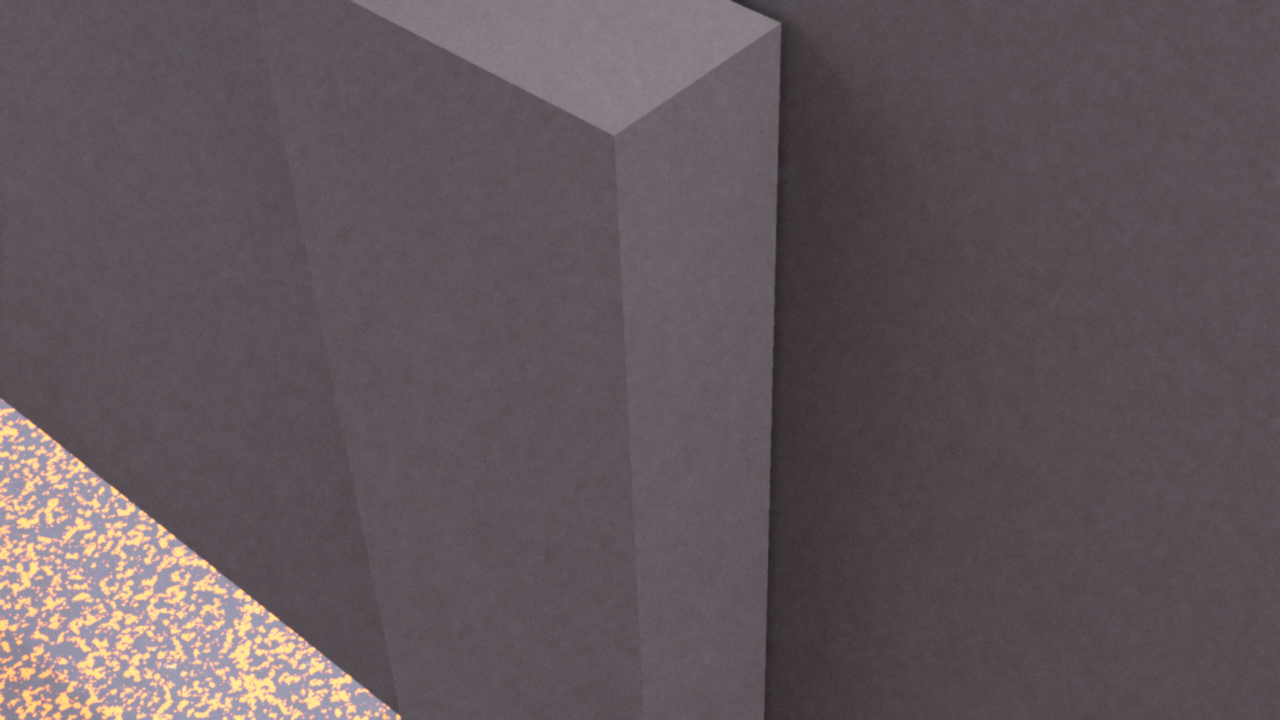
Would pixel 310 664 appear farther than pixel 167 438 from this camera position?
Yes

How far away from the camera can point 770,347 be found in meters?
0.214

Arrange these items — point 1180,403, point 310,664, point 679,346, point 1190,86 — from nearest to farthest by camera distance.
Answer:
point 1190,86, point 1180,403, point 679,346, point 310,664

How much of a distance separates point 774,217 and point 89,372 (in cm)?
23.3

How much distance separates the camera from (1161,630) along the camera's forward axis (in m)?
0.197

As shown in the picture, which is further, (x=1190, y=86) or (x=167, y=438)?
(x=167, y=438)

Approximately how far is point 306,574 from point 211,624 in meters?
0.134

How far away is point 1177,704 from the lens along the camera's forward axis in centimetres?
20.1

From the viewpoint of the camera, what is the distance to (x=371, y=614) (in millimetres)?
354

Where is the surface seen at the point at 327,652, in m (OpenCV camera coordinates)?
(-0.066, 0.062, 0.383)

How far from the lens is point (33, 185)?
355mm

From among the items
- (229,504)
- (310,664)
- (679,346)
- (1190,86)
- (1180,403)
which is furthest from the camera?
(310,664)

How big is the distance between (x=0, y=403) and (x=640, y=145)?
427mm

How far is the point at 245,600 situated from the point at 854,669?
0.938 feet

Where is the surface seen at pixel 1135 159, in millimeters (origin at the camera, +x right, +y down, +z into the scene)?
(45, -18, 164)

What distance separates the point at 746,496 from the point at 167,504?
212 millimetres

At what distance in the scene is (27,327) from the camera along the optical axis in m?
0.404

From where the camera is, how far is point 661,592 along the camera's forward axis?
0.221 m

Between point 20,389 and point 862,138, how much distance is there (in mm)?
299

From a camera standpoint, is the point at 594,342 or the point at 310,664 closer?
the point at 594,342

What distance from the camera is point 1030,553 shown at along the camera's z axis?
0.205 meters

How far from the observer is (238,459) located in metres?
0.358

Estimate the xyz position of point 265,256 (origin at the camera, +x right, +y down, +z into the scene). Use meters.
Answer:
(-0.062, -0.017, 0.300)
